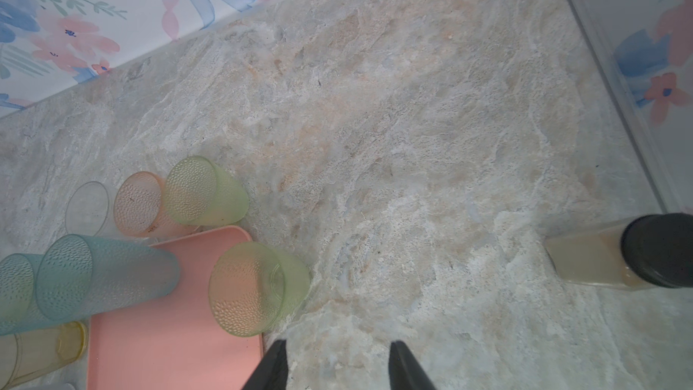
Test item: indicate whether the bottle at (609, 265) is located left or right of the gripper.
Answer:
Right, judging by the image.
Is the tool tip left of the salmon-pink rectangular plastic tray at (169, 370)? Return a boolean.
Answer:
false
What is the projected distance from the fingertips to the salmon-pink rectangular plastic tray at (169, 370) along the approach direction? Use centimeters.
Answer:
15.2 cm forward.
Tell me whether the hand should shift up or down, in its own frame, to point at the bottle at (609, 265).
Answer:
Move the gripper down.
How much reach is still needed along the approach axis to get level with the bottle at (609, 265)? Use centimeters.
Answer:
About 8.2 cm along the axis.
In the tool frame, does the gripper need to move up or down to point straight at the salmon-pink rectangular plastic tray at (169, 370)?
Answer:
It's down.
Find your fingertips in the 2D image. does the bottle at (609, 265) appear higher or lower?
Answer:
The bottle at (609, 265) is higher in the 2D image.
